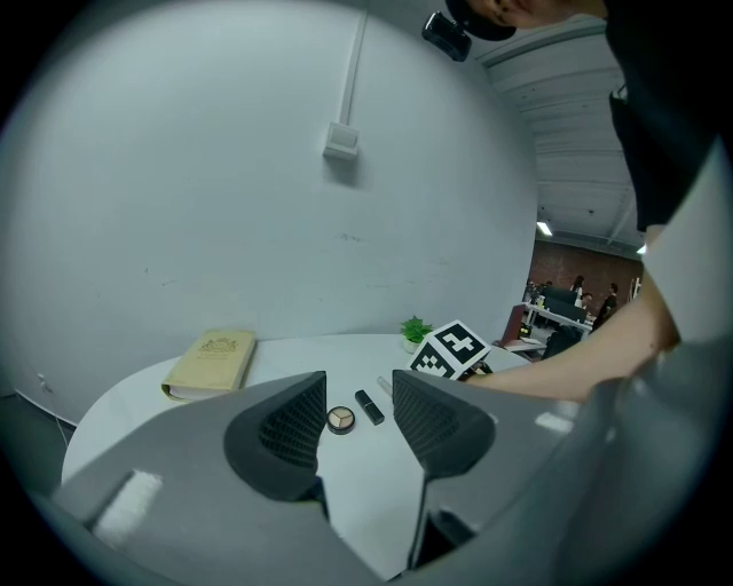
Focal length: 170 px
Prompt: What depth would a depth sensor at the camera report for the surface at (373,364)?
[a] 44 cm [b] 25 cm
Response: [a] 44 cm

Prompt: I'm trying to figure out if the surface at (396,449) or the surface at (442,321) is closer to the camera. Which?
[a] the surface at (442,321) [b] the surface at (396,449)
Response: [b] the surface at (396,449)

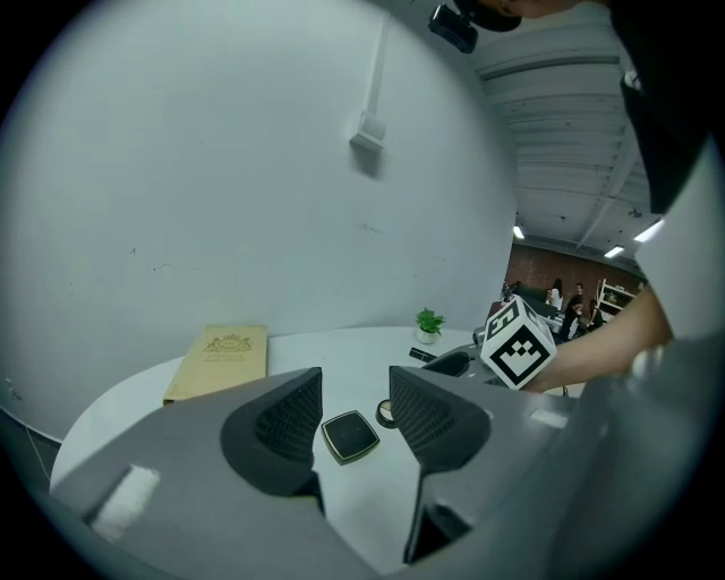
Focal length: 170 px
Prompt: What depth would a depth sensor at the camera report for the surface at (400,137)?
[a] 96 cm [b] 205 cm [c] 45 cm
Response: [c] 45 cm

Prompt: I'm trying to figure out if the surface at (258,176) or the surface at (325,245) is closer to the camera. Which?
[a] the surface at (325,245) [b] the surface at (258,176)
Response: [b] the surface at (258,176)

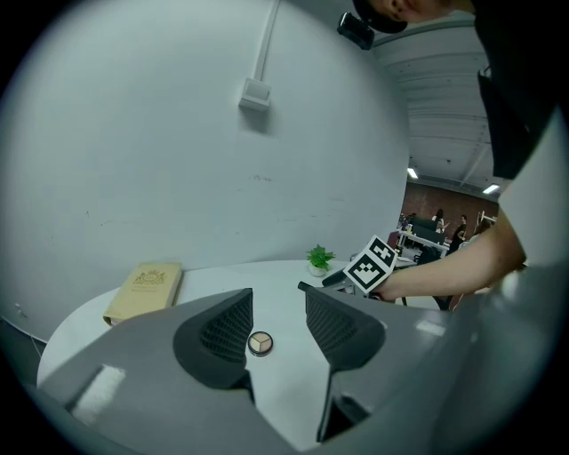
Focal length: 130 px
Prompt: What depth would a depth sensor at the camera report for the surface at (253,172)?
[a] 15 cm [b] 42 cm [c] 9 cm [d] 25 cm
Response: [b] 42 cm

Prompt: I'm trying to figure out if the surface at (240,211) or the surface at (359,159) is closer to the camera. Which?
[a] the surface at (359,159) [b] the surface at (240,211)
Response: [b] the surface at (240,211)

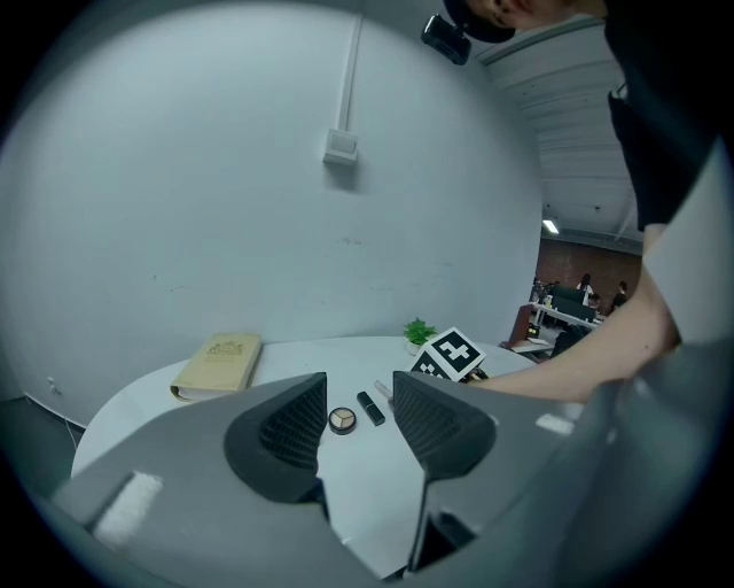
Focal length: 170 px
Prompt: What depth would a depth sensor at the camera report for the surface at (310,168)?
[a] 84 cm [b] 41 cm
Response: [b] 41 cm

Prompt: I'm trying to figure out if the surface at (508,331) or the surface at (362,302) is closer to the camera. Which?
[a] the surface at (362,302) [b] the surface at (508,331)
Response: [a] the surface at (362,302)

